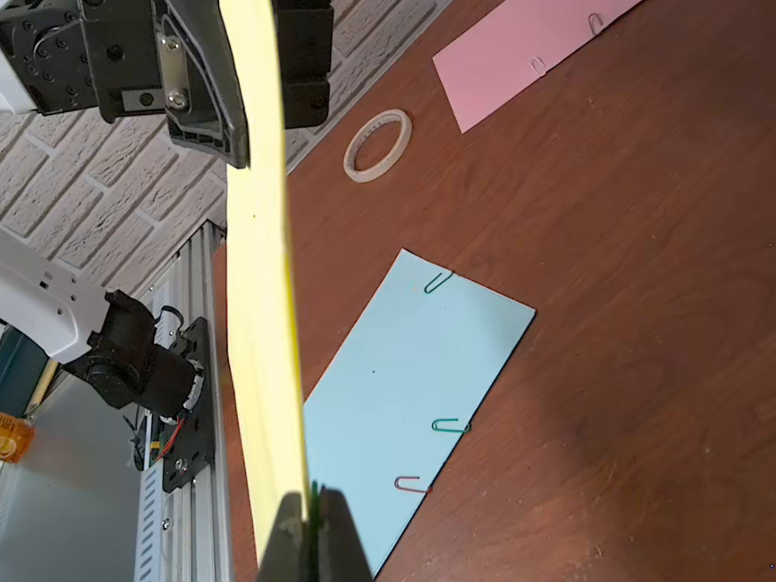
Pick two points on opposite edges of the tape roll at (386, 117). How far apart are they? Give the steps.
Physical size: about 9.2 cm
Opposite edges: (348, 175), (407, 116)
Size in the image = sqrt((407 - 348)^2 + (175 - 116)^2) = 83 px
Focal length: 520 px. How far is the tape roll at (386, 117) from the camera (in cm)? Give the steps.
Distance = focal length * physical size / size in the image = 520 * 9.2 / 83 = 57.6 cm
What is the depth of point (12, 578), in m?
0.66
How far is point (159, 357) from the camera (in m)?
0.57
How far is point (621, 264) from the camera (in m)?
0.33
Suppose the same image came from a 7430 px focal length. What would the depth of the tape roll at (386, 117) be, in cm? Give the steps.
Distance = focal length * physical size / size in the image = 7430 * 9.2 / 83 = 823.6 cm
